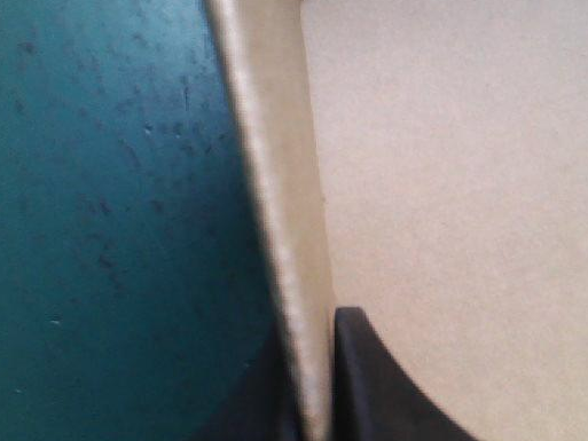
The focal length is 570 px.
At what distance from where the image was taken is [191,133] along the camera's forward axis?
197mm

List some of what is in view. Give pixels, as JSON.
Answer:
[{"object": "side wall", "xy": [280, 184]}]

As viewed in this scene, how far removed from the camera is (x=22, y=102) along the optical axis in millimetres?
193

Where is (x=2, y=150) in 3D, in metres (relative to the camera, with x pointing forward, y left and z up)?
(0.194, 0.097, 0.024)

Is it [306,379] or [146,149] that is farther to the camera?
[146,149]

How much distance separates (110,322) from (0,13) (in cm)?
10.9

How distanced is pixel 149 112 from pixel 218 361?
92 millimetres

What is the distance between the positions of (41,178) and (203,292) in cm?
6.7

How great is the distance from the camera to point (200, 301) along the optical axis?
20.6cm

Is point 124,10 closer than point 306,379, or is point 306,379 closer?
point 306,379

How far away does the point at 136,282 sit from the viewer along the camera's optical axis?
20.4 cm

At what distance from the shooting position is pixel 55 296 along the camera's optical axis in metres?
0.203

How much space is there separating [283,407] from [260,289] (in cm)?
12.7

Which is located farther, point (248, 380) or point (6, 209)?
point (6, 209)

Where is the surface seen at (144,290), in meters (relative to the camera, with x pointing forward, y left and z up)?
(0.204, 0.053, -0.025)

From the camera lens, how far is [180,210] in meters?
0.201

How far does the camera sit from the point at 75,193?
19.8cm

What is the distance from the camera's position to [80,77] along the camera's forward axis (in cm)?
19.2
